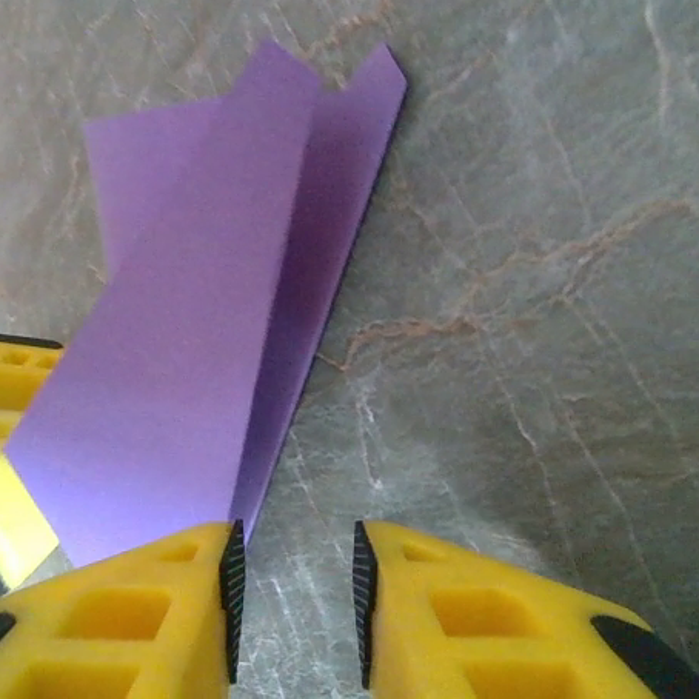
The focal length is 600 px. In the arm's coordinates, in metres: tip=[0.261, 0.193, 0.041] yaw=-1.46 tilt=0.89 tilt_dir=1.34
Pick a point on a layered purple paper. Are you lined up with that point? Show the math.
Layered purple paper: pixel (116, 487)
Going straight down, the gripper lands at: (410, 498)
Offset right in the image ≈ -0.044 m
Offset up in the image ≈ -0.002 m
Image right, in the arm's axes = (cos(yaw), sin(yaw)) = (cos(-1.46), sin(-1.46)) = (0.111, -0.994)
Image up, in the arm's axes = (-sin(yaw), cos(yaw)) = (0.994, 0.111)
Move = offset right * image right + offset up * image up = -0.044 * (0.111, -0.994) + (-0.002) * (0.994, 0.111) = (-0.007, 0.044) m
New position = tip + move = (0.261, 0.193) + (-0.007, 0.044) = (0.254, 0.237) m
Length of the move = sqrt((-0.007)^2 + 0.044^2) = 0.045 m
Lined up (within 0.02 m)? 0.045 >= 0.02, so no
